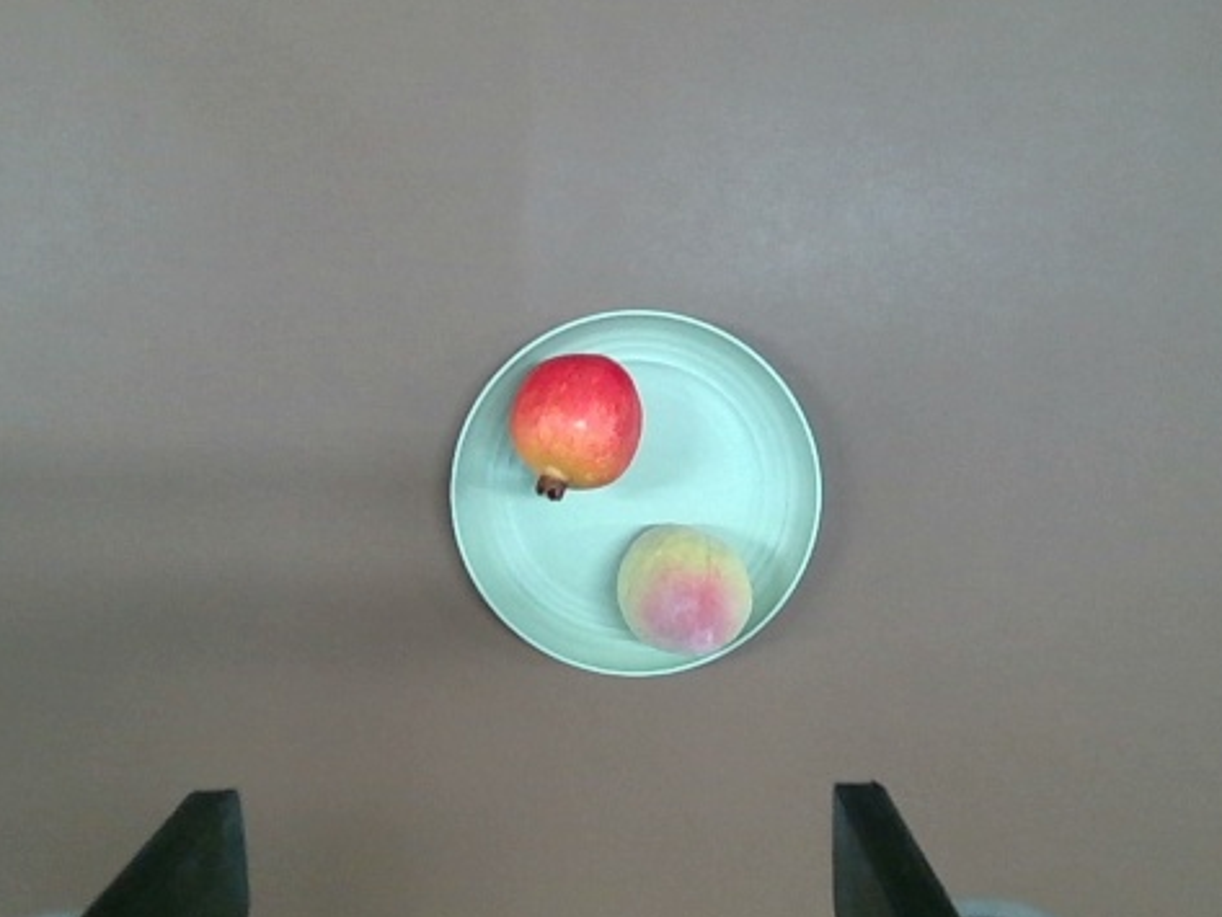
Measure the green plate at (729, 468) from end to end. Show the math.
Physical size ~ 22.6 cm
Edges: (450, 493), (820, 493)
Size in pixels = 820 - 450 = 370 px
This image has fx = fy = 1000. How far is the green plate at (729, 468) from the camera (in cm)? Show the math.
Depth = focal length * physical size / size in pixels = 1000 * 22.6 / 370 = 61.1 cm
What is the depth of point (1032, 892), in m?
0.650
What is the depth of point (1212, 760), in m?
0.637
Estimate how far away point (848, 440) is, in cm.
62.2
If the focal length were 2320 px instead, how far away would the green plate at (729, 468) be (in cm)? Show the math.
Depth = focal length * physical size / size in pixels = 2320 * 22.6 / 370 = 141.7 cm
